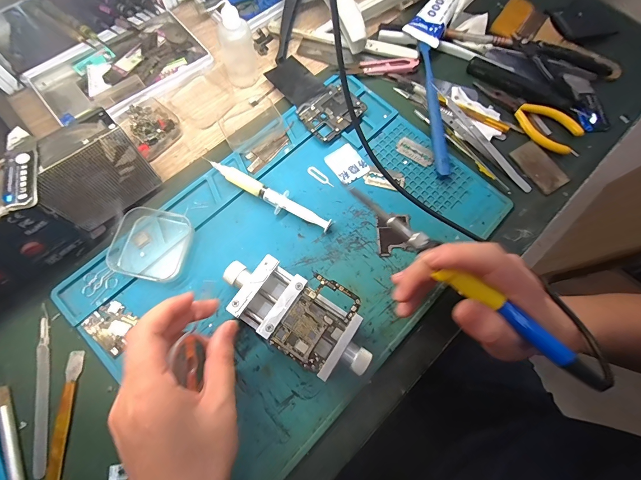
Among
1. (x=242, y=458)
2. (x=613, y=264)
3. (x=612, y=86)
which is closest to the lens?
(x=242, y=458)

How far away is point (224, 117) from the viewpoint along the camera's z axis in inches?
13.56

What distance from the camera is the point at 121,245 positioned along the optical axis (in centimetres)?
28.4

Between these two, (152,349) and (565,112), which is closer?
(152,349)

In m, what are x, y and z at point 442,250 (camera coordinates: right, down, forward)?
(0.077, 0.007, 0.197)

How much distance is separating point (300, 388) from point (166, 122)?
0.302 metres

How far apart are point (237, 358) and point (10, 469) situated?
17.5 cm

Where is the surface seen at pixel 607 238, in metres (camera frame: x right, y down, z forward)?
(0.846, -0.006, 0.920)

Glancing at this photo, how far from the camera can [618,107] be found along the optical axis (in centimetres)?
36.8

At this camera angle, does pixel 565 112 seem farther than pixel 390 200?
Yes

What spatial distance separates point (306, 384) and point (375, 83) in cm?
33.5

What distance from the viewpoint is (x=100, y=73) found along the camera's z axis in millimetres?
347

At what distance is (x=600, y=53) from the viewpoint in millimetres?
385

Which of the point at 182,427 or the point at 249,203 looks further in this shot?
the point at 249,203

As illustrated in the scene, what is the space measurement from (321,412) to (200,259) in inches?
6.69

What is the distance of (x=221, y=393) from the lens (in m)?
0.207

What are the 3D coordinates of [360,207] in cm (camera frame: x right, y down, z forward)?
(4.1, -3.3, 31.6)

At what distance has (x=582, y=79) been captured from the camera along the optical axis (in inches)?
15.02

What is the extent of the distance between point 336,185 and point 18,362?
12.55 inches

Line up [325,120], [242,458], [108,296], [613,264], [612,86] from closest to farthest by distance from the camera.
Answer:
[242,458] → [108,296] → [325,120] → [612,86] → [613,264]

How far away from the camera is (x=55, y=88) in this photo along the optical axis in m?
0.345

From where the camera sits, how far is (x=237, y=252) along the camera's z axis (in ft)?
0.971

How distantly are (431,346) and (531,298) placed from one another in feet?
0.338
